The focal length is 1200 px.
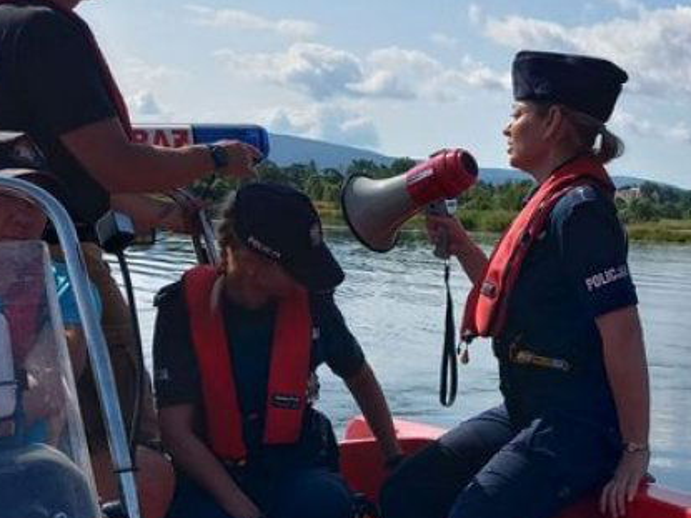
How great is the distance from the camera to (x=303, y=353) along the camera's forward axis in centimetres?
319

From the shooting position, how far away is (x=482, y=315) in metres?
3.04

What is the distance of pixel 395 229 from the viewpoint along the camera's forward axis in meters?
3.37

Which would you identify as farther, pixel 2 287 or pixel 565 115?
pixel 565 115

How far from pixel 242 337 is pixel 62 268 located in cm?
64

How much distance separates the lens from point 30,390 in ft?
7.09

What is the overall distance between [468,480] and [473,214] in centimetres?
5870

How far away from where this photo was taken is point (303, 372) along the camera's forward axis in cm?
320

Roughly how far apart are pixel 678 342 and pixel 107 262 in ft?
45.1

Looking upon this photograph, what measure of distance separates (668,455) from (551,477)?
6.50m

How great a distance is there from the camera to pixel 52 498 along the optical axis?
195 cm

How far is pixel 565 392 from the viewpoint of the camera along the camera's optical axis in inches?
114

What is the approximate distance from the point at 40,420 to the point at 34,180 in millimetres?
502

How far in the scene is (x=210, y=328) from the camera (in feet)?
10.4

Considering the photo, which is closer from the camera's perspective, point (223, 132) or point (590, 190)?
point (590, 190)

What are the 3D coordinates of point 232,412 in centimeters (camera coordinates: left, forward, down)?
(29, 317, 40)

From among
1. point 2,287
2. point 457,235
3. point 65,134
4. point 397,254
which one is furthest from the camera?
point 397,254

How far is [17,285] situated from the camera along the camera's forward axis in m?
2.26

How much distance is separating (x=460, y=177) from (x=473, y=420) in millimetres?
676

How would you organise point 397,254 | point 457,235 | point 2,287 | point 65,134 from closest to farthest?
point 2,287 < point 65,134 < point 457,235 < point 397,254

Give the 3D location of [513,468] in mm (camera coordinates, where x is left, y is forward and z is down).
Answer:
(-410, 2897, 514)

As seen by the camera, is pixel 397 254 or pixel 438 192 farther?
pixel 397 254

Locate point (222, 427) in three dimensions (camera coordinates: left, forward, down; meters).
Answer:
(0.32, 3.17, 0.44)
